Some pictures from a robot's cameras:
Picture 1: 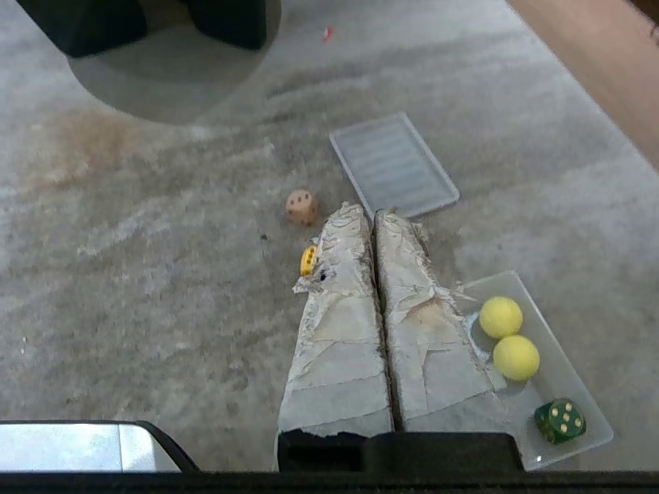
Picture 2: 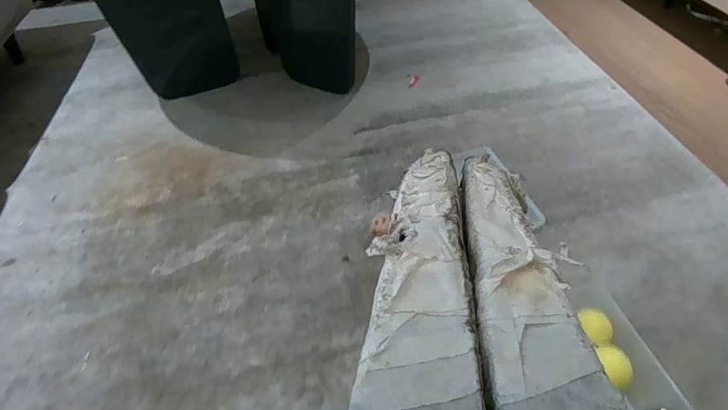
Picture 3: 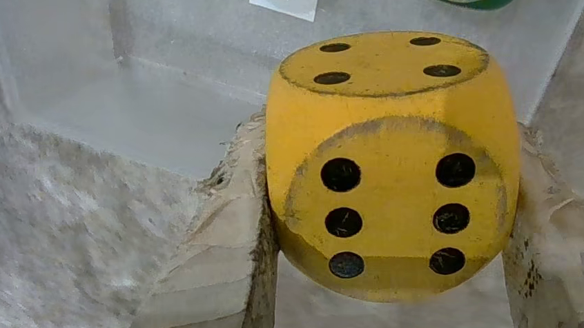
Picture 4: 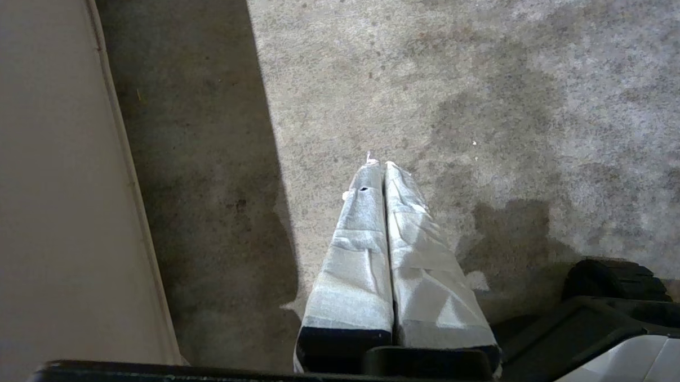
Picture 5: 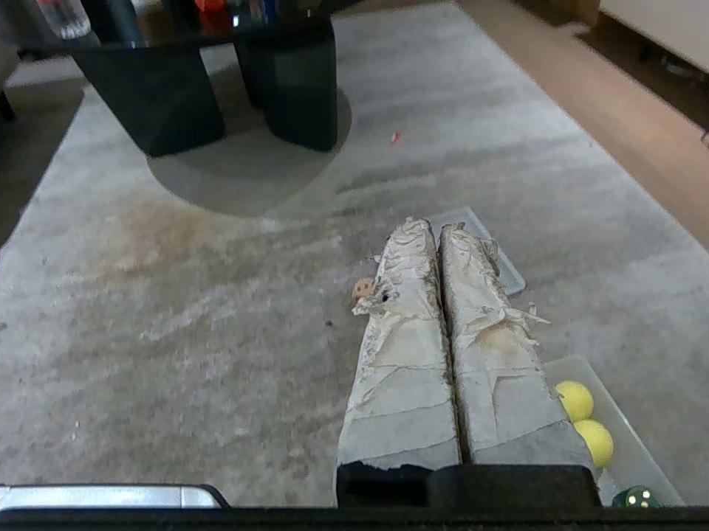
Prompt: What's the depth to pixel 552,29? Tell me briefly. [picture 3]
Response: 17.9 cm or so.

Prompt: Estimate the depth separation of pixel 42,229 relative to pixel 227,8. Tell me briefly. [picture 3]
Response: 20.9 cm behind.

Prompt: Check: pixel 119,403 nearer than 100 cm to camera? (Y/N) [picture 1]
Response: Y

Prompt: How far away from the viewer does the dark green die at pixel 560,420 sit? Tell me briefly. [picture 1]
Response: Somewhere near 60.8 cm.

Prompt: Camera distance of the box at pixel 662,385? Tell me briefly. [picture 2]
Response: Roughly 68.3 cm.

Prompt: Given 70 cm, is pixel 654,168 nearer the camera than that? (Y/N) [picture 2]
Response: N

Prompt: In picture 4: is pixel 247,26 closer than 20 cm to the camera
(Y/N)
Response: N

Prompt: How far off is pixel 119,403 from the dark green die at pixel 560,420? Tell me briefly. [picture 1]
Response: 67.0 cm

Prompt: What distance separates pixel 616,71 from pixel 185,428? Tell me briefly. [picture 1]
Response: Approximately 124.4 cm.

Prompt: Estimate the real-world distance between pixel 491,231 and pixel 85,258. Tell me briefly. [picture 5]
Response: Estimated: 94.2 cm.

